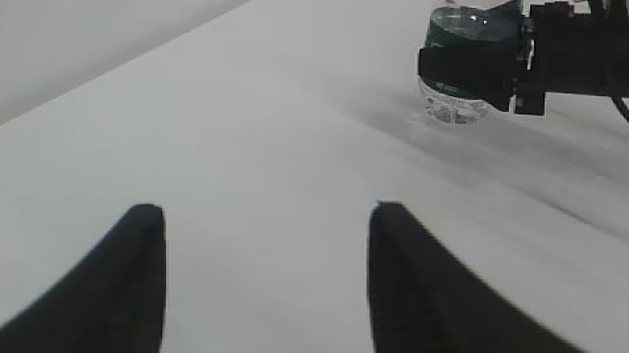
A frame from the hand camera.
how much further forward from the jaw tips to the bottle seen at (476, 9)
Report lengths in cm. Answer in a sentence. For the fingertips to be even with the bottle seen at (476, 9), the arm must advance 35.5 centimetres.
Which side of the fingers is the bottle seen at (476, 9) on, and how far over (cm)? Answer in a sentence. Measured left/right from the fingertips, the bottle seen at (476, 9) sits 15.4 centimetres right.
